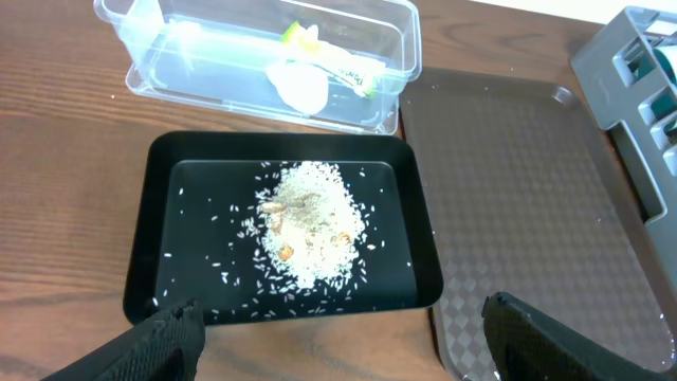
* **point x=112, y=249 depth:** 31.8 cm
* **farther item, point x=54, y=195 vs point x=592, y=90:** point x=592, y=90
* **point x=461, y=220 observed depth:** 39.8 cm
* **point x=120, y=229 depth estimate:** 32.8 cm
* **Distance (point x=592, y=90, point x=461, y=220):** 35.2 cm
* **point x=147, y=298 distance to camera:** 29.6 cm
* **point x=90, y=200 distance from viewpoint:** 33.5 cm
